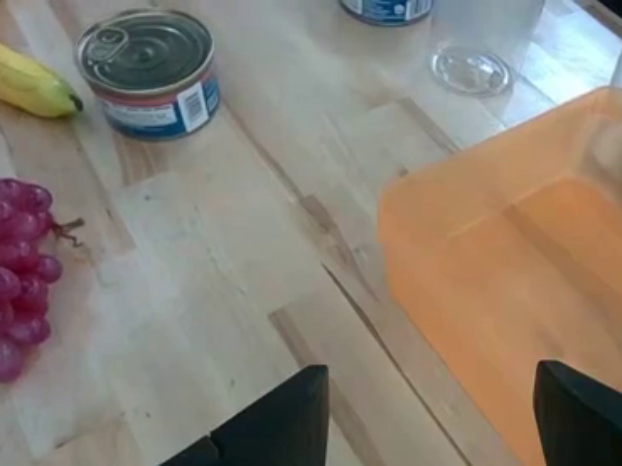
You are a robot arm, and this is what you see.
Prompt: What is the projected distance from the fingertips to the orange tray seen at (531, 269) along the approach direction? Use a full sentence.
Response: The along-axis distance from the fingertips to the orange tray seen at (531, 269) works out to 23.0 cm.

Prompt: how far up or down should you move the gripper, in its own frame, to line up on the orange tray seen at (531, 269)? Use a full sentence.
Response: For the arm to point straight at the orange tray seen at (531, 269), its up/down shift in gripper coordinates is 4.7 cm down.

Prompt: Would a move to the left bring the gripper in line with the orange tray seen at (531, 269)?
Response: no

